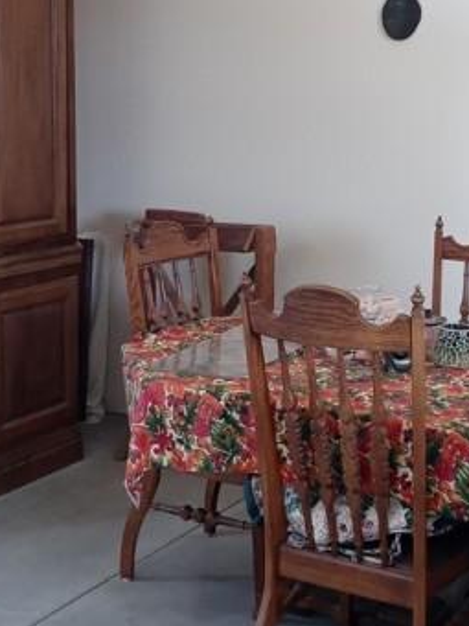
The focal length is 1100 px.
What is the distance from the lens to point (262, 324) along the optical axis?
2.26 m

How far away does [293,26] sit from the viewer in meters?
4.22

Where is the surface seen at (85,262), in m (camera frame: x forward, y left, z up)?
(4.63, 0.62, 0.21)

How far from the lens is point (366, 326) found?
7.02 ft

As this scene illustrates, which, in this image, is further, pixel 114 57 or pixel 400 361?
pixel 114 57

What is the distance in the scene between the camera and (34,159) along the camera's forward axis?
397 cm

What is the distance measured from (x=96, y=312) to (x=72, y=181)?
2.69 ft

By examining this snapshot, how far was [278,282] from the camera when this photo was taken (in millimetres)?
4391

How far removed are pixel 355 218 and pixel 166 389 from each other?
177 cm

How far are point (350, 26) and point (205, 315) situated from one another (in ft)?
4.01

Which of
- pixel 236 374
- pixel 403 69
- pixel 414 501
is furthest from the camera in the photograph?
pixel 403 69

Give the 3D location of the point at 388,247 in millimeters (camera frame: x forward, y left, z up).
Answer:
(4141, -586, 248)

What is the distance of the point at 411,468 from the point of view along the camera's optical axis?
2.30 meters

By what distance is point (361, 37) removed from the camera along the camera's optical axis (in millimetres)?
4068

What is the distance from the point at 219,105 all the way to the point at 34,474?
5.24ft

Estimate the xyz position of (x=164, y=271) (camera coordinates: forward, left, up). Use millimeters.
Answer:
(3460, 217, 132)

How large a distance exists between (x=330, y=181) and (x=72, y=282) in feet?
3.46

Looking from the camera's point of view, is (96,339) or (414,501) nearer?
(414,501)

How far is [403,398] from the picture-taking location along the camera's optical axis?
241 centimetres

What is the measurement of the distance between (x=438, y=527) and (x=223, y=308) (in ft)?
4.90

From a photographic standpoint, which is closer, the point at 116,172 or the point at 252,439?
the point at 252,439

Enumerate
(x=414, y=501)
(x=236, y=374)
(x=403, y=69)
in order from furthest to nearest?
(x=403, y=69) → (x=236, y=374) → (x=414, y=501)

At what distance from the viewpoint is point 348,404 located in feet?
7.28
